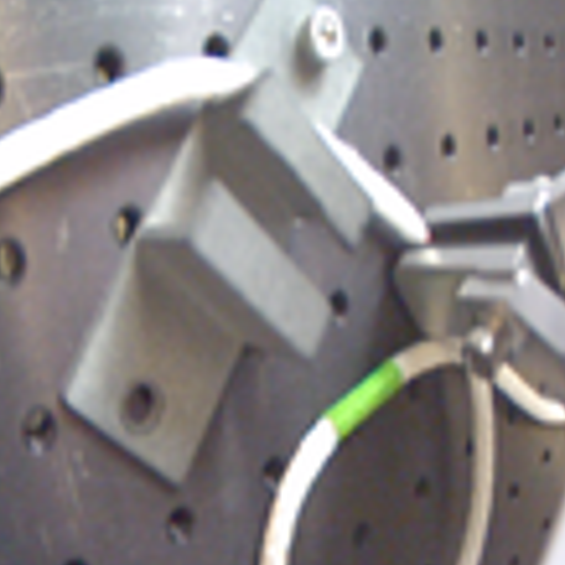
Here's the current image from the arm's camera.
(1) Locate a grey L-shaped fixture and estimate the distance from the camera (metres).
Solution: (235, 251), 0.086 metres
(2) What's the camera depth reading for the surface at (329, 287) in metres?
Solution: About 0.132 metres.
